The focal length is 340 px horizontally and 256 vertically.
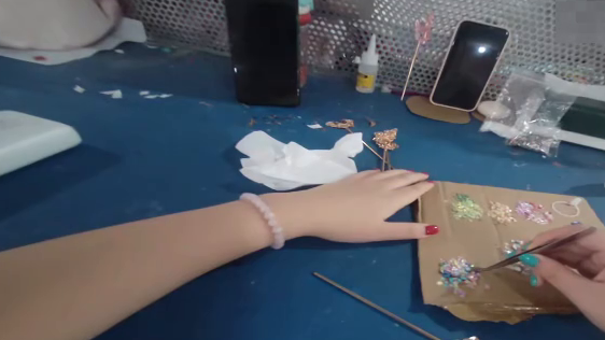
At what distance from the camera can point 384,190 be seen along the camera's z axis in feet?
0.965

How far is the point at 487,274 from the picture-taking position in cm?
22.5

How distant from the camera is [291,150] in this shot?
0.332 meters

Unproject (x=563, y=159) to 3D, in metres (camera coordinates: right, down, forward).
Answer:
(0.358, -0.025, 0.400)

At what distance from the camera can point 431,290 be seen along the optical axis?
217mm

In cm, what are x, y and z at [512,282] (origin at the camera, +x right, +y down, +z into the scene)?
(16.0, 11.5, 21.8)

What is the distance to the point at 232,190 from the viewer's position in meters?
0.335

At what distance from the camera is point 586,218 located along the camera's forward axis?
284mm

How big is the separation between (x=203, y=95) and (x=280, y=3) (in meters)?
0.172

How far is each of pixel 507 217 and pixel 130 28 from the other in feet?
2.219

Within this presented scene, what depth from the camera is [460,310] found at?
0.644 feet

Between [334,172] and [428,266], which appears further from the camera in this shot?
[334,172]

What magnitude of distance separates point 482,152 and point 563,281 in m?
0.273

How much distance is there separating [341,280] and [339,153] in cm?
17.4

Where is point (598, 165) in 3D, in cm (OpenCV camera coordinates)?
(41.7, -1.6, 39.5)

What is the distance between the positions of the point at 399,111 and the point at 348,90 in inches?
3.96

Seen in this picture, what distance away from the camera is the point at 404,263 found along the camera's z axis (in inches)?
9.66

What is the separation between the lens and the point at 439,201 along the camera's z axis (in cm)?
30.6

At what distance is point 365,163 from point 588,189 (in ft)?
0.923

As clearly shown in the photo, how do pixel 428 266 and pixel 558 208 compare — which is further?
pixel 558 208
